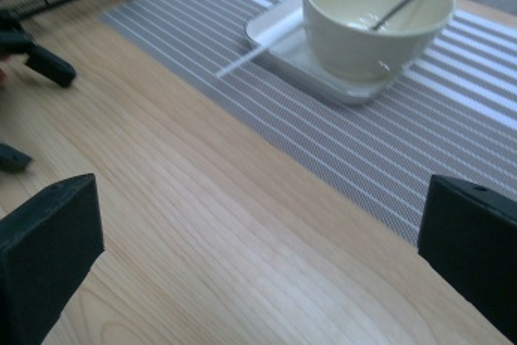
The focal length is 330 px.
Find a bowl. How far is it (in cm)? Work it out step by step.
Position in the image: (363, 54)
Endpoints: (307, 33), (437, 33)
Size in pixels = 437 − 307 = 130 px
Actual size ≈ 9.6 cm
Distance from the camera = focal length × actual size ÷ size in pixels = 330 × 9.6 ÷ 130 = 24.4 cm
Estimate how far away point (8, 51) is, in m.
0.264
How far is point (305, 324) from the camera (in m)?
0.185
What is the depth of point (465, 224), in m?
0.071
